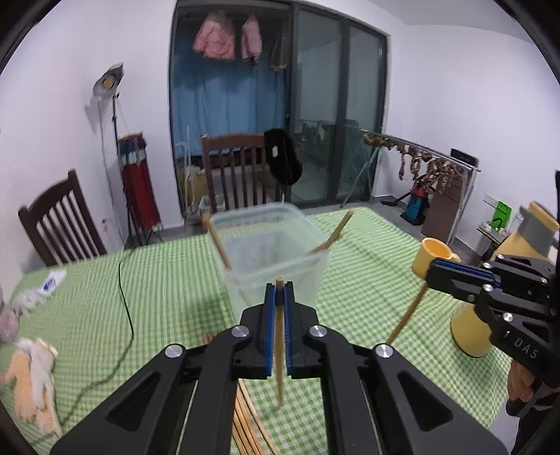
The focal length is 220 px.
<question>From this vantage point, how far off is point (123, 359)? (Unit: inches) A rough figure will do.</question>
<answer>Point (123, 359) sits about 10in away.</answer>
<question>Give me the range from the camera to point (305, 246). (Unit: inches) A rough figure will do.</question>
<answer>About 13in from the camera.</answer>
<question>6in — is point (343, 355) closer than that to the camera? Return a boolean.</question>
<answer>true</answer>
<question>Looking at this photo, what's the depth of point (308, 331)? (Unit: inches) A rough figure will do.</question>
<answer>Estimated at 3in.</answer>
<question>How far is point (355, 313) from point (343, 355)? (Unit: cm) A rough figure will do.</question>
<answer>Around 36cm, point to point.</answer>
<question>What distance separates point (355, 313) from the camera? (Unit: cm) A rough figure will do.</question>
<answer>That's 39cm.</answer>
